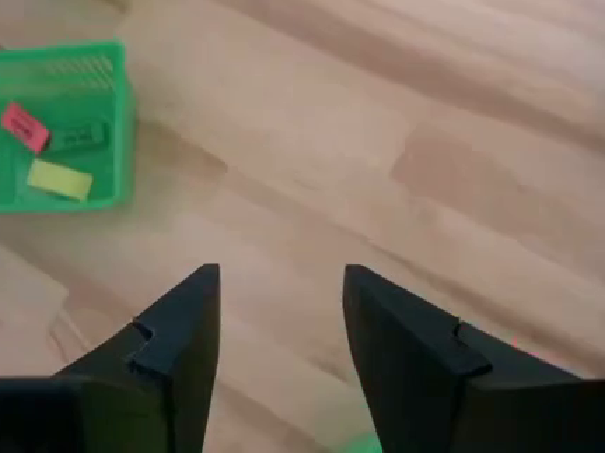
- Is the yellow eraser @ (53, 178) found on the right side of the jaws from the camera's view? Answer yes or no.
- no
- To get my fingers lined up with the pink-red eraser @ (21, 125), which way and how far do I move sideways? Answer in a sentence.
- In the left-right direction, the pink-red eraser @ (21, 125) is displaced from the claw by 18.3 centimetres left.
- How far does the TCP still need to travel forward to reach the level of the yellow eraser @ (53, 178)? Answer in a sentence.
- The along-axis distance from the fingertips to the yellow eraser @ (53, 178) works out to 23.4 centimetres.
- Distance from the jaw tips to the pink-red eraser @ (21, 125) along the approach axis? Answer in a sentence.
- Counting only the direction the gripper points, the pink-red eraser @ (21, 125) is ahead of the jaw tips by 25.6 centimetres.
